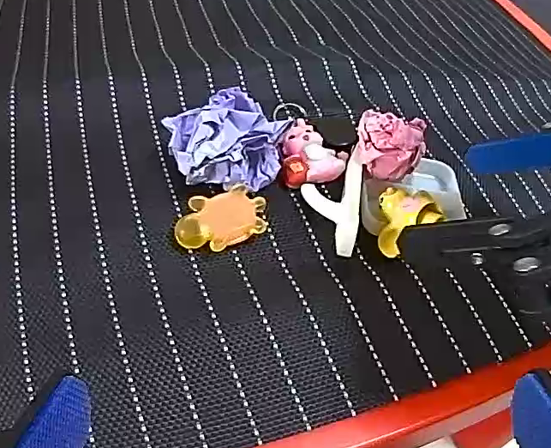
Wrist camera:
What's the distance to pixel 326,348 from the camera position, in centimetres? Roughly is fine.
22
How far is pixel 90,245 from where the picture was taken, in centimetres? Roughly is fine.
23
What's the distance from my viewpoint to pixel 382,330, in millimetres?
228
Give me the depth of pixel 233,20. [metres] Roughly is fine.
0.38
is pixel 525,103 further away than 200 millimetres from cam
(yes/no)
yes
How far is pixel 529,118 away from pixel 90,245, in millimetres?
338
